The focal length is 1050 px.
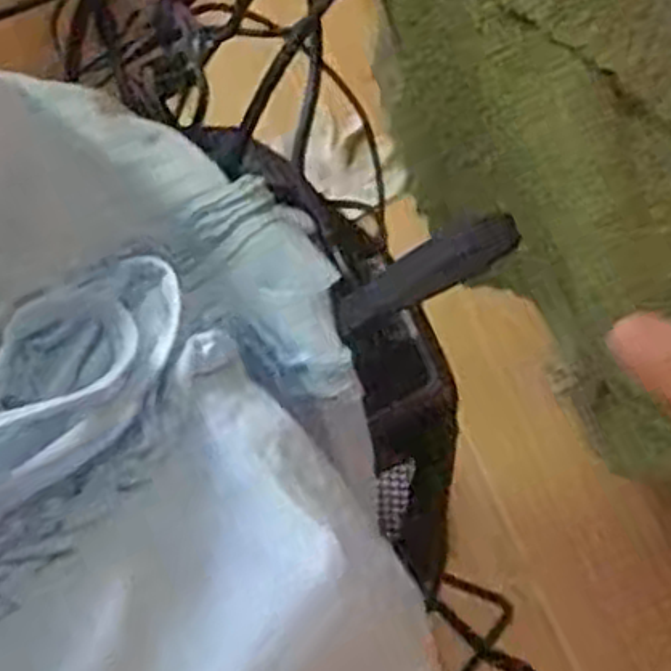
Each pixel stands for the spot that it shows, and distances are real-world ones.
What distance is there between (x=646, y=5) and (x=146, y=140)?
5.99 inches

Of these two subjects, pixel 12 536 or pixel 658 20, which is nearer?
pixel 12 536

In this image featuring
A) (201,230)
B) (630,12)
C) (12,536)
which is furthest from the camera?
(201,230)

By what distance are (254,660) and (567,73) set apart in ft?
0.539

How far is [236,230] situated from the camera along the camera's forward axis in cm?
31.3

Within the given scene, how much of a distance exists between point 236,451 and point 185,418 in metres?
0.014

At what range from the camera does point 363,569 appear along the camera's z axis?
0.807 feet

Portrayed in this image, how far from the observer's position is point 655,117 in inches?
11.04

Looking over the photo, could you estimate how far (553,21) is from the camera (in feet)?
0.866

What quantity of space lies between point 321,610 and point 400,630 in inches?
1.31

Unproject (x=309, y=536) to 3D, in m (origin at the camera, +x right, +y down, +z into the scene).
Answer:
(-0.005, 0.043, 0.237)

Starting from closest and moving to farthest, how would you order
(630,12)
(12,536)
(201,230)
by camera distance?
(12,536)
(630,12)
(201,230)

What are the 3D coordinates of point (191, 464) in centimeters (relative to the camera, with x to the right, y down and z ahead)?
(-3.1, 2.8, 24.2)

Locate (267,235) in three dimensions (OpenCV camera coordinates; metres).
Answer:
(-0.020, -0.030, 0.315)

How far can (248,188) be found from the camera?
1.032 feet

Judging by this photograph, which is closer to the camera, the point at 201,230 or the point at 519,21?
the point at 519,21

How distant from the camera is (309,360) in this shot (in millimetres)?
303

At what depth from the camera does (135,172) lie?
318 millimetres

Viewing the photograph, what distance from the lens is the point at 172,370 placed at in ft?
0.823

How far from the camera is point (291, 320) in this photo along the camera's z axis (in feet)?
0.995

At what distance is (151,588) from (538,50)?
0.165 m

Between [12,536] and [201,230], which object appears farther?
[201,230]
